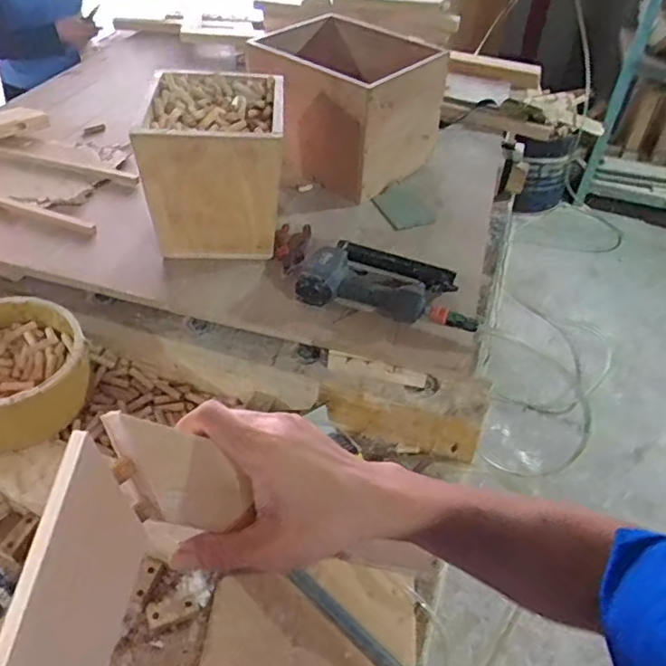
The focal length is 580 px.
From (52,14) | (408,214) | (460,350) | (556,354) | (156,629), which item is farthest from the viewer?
(556,354)

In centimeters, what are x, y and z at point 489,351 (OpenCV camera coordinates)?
(50.2, 5.9, 184.2)

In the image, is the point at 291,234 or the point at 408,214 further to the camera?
the point at 408,214

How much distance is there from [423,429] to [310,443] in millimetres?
553

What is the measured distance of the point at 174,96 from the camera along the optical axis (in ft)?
3.166

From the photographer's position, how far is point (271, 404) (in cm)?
94.4

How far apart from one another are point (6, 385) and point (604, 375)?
1946 millimetres

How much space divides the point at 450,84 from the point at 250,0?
0.848 metres

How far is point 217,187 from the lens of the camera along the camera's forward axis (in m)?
0.925

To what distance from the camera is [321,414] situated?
0.950m

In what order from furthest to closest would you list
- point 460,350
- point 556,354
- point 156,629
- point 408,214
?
point 556,354 → point 408,214 → point 460,350 → point 156,629

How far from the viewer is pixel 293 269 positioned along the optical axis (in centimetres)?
97.3

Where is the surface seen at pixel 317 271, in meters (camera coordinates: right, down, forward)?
(-0.025, -0.096, 0.894)

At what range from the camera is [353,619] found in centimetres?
73.0

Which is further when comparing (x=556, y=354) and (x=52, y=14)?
(x=556, y=354)

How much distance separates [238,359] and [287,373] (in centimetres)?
8.5

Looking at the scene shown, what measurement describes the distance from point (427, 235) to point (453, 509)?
28.30 inches

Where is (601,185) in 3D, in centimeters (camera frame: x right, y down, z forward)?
(123.0, -67.8, 264.2)

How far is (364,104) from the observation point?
3.515 feet

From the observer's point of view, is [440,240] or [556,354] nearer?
[440,240]

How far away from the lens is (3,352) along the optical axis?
0.910m

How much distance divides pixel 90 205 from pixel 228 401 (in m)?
0.472

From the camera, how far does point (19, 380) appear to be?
88.2cm
